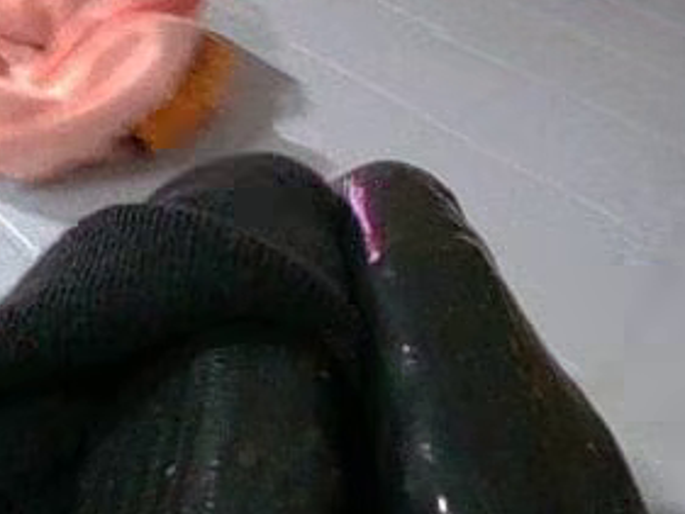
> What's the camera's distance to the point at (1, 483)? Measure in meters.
About 0.060 m
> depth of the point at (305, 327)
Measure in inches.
About 2.5 in
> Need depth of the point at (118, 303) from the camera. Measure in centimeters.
About 6.2 cm
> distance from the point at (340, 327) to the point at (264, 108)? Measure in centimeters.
About 33.1 cm
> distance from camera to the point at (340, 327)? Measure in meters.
About 0.065 m
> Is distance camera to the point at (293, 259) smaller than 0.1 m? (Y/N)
Y
